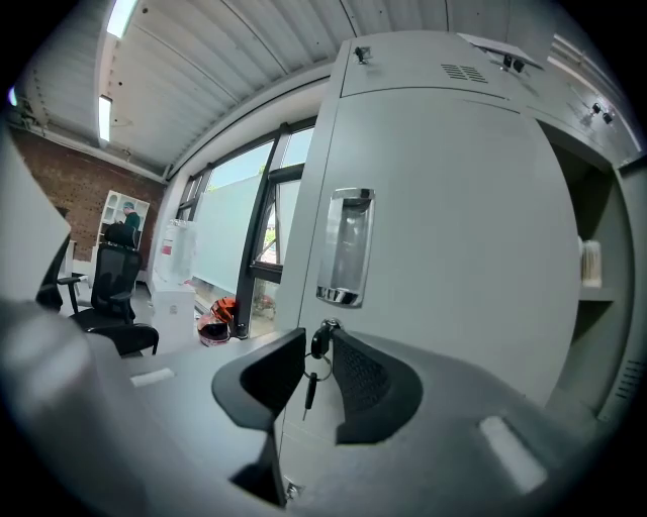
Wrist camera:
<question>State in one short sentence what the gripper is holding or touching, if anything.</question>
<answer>The gripper's black jaws are around a black-topped key in the cabinet's lock.</answer>
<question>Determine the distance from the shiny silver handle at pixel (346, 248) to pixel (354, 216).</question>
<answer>~2.9 centimeters</answer>
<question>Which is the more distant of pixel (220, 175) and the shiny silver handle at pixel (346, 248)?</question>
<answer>pixel (220, 175)</answer>
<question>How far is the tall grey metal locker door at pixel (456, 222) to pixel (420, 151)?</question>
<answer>~7.4 centimeters</answer>
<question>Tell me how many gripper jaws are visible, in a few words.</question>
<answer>Two jaws.</answer>
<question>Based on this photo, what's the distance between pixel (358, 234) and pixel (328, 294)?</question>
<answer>~5.7 centimeters</answer>
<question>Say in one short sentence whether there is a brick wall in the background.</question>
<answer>Yes, there is a brick wall in the background on the left.</answer>
